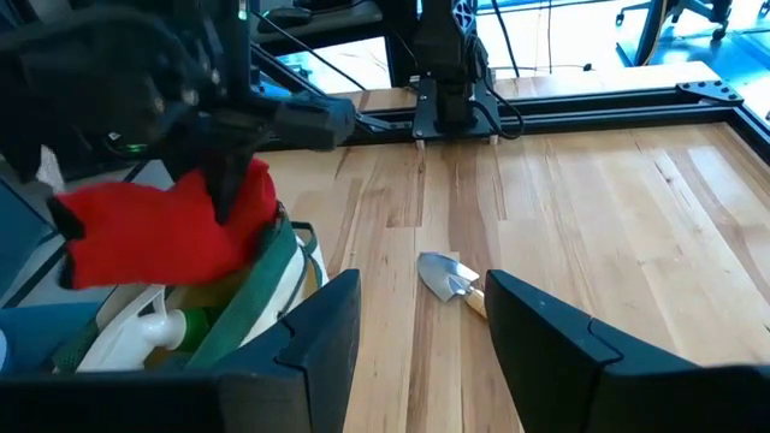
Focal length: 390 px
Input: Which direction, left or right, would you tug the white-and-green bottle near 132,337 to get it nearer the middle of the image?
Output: right
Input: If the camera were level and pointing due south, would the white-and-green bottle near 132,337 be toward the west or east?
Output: east
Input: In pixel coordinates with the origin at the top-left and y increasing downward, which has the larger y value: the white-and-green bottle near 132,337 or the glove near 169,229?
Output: the white-and-green bottle
